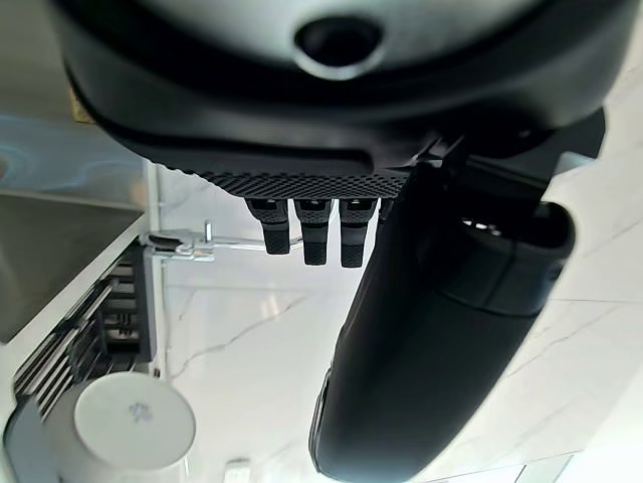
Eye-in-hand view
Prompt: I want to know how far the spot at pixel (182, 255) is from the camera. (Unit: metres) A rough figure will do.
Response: 0.51

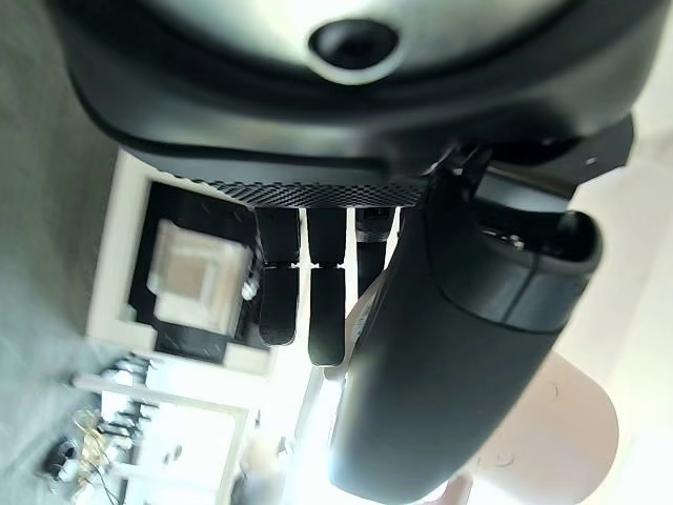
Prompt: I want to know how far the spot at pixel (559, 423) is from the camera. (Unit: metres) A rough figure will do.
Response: 0.18

